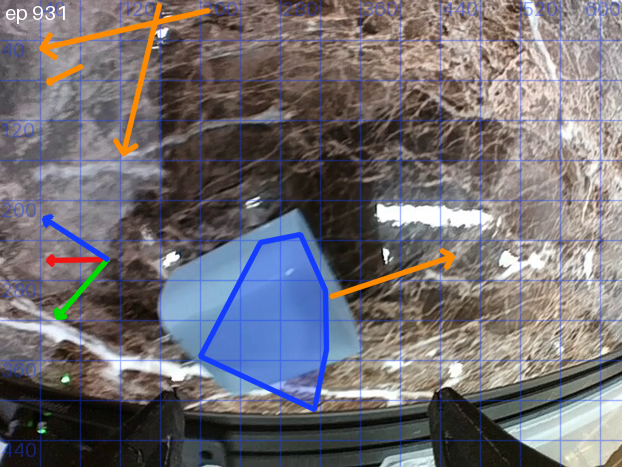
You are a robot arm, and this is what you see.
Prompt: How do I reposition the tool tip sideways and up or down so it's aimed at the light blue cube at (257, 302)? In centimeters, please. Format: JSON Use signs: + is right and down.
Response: {"right_cm": -1.3, "down_cm": -4.0}

